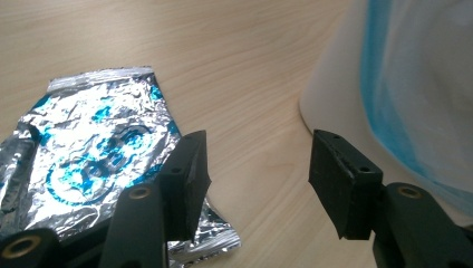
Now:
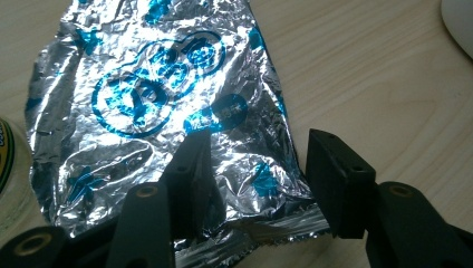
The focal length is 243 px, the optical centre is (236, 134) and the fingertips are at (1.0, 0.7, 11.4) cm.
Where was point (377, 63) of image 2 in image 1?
[260, 138]
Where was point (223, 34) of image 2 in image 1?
[150, 126]
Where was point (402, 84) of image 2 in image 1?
[275, 152]
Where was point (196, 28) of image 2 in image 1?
[130, 123]
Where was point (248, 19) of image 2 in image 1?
[166, 117]
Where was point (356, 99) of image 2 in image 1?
[246, 164]
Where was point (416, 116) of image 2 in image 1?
[282, 174]
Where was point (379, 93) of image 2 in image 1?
[261, 159]
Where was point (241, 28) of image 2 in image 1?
[162, 122]
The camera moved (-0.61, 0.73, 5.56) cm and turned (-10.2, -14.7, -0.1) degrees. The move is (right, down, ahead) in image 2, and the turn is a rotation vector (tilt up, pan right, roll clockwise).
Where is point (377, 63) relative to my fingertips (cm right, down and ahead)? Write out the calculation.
Match in image 1: (260, 138)
Lens distortion: small
With the camera's turn undone = (260, 138) rotated by (10.2, 14.7, 0.1) degrees = (327, 93)
Shift in x = 327 - 377 = -50 px
Pixels from centre = 327 - 236 = 91 px
Depth = (focal length · move right - pixels from centre · move ahead) / shift = (243 · (-0.61) - 91 · 5.56) / (-50) = (-148.23 - 505.96) / (-50) = -654.19 / (-50) = 13.1 cm
Right of the camera = (x - centre x) · depth / focal length = (377 - 236) · 13.1 / 243 = 7.6 cm
Down from the camera = (y - centre y) · depth / focal length = (63 - 134) · 13.1 / 243 = -3.8 cm
From the fingertips = (right, down, depth) - fingertips = (7.6, -3.8, 13.1) - (1.0, 0.7, 11.4) = (6.6, -4.5, 1.7) cm
Is that point where the fingertips would close? no
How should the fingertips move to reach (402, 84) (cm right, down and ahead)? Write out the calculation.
Match in image 1: (275, 152)
Lens distortion: small
With the camera's turn undone = (275, 152) rotated by (10.2, 14.7, 0.1) degrees = (344, 108)
Shift in x = 344 - 402 = -58 px
Pixels from centre = 344 - 236 = 108 px
Depth = (focal length · move right - pixels from centre · move ahead) / shift = (243 · (-0.61) - 108 · 5.56) / (-58) = (-148.23 - 600.48) / (-58) = -748.71 / (-58) = 12.9 cm
Right of the camera = (x - centre x) · depth / focal length = (402 - 236) · 12.9 / 243 = 8.8 cm
Down from the camera = (y - centre y) · depth / focal length = (84 - 134) · 12.9 / 243 = -2.7 cm
From the fingertips = (right, down, depth) - fingertips = (8.8, -2.7, 12.9) - (1.0, 0.7, 11.4) = (7.8, -3.4, 1.5) cm
Is that point where the fingertips would close? no
